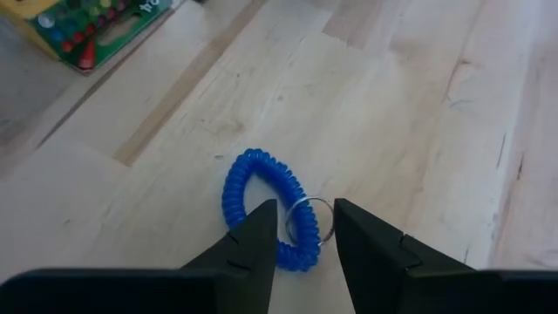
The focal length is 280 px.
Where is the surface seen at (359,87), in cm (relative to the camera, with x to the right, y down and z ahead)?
(4.7, -4.3, 17.0)

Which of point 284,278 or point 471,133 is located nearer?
point 284,278

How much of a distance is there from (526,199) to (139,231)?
7.86 inches

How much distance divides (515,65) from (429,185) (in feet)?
0.394

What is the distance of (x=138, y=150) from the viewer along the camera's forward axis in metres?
0.141

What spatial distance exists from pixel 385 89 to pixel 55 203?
18.3 cm

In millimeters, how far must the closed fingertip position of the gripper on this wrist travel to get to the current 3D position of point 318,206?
31

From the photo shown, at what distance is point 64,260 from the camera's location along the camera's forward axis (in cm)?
11.9

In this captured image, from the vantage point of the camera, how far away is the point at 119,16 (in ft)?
0.551

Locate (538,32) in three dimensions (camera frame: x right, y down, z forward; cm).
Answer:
(19.0, -9.4, 20.7)

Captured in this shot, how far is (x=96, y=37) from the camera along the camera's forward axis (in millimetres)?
162

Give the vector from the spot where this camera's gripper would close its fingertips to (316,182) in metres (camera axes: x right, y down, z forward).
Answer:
(0.007, -0.007, 0.034)

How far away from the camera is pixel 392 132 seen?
0.526 ft

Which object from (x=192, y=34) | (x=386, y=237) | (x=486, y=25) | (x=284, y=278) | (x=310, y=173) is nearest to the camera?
(x=386, y=237)

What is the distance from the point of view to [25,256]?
0.118 meters

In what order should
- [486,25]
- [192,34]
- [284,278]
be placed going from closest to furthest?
[284,278], [192,34], [486,25]

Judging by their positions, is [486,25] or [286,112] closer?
[286,112]

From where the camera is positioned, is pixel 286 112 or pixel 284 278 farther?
pixel 286 112

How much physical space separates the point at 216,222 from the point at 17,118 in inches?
4.51

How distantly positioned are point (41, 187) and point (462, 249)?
20.3cm

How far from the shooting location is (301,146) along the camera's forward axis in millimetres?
151

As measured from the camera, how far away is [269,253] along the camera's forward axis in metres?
0.081

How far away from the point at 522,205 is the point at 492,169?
2.3 cm

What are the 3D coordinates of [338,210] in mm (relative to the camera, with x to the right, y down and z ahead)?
(20, 18, 100)

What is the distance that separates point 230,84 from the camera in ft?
0.529

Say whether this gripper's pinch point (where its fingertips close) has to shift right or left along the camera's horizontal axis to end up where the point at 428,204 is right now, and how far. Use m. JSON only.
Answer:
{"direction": "right", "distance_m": 0.066}

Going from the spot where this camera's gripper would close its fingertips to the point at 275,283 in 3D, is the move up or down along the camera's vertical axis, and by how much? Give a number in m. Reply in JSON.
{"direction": "down", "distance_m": 0.036}
